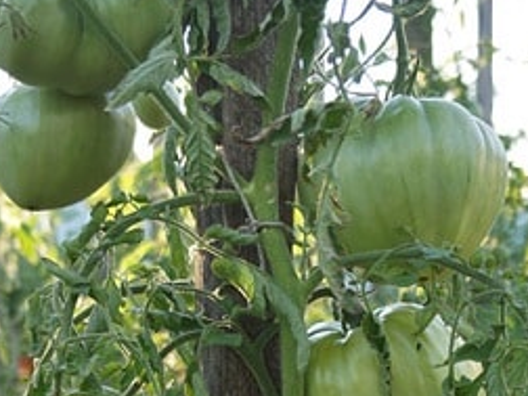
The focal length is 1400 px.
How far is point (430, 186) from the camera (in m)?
0.857
